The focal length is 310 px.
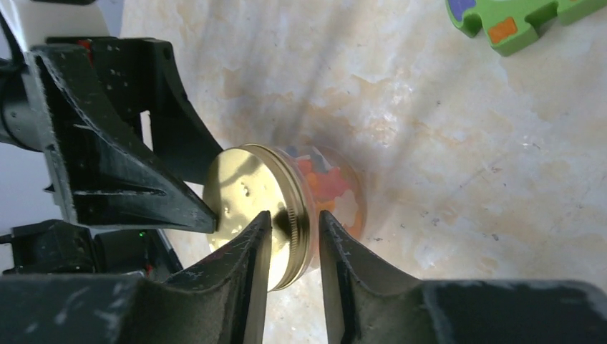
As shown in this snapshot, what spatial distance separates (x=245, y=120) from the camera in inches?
10.79

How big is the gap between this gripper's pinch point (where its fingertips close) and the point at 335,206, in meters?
0.032

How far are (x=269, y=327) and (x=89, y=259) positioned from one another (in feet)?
0.820

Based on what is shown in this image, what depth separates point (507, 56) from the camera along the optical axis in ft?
0.444

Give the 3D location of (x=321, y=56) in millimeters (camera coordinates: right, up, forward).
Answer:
(12, 80, 210)

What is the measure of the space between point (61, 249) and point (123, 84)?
0.262 meters

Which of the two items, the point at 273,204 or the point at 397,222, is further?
the point at 397,222

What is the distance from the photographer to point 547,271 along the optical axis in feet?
0.432

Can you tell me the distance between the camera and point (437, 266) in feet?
0.541

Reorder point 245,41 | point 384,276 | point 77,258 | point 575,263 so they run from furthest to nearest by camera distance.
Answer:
point 77,258, point 245,41, point 575,263, point 384,276

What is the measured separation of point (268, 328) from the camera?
0.275 metres

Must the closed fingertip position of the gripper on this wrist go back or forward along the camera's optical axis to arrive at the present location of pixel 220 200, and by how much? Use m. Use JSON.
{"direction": "forward", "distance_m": 0.033}

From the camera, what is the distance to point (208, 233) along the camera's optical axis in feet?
0.630

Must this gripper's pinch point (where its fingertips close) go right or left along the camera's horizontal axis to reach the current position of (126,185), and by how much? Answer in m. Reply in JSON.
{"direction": "left", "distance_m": 0.100}

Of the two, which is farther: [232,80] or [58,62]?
[232,80]

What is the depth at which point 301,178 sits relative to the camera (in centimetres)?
15.9

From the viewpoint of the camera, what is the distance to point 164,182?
176mm

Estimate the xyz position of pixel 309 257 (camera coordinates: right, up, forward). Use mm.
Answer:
(3, -42, 157)

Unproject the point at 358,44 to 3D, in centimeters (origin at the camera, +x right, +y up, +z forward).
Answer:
(3.4, 7.9, 18.8)

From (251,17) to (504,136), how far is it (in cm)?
21.2

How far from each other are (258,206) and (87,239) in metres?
0.345

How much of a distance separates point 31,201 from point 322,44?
2.328 ft

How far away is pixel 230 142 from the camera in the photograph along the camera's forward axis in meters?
0.294

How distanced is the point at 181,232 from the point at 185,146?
0.633 ft

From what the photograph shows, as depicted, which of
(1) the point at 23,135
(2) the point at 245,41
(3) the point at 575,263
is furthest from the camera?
(2) the point at 245,41

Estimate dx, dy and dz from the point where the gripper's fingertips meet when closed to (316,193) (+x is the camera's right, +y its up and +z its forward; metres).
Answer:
(0.011, 0.010, 0.016)

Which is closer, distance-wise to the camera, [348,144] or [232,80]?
[348,144]
